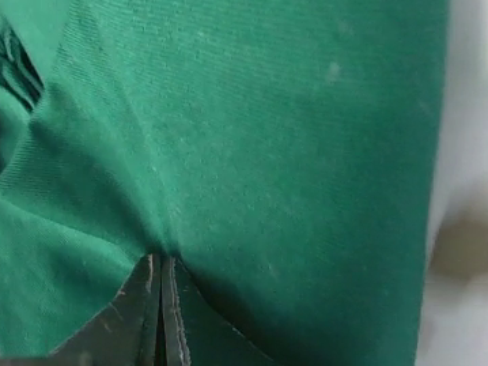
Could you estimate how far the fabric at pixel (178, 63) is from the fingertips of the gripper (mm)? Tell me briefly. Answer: Around 67 millimeters to the fabric at pixel (178, 63).
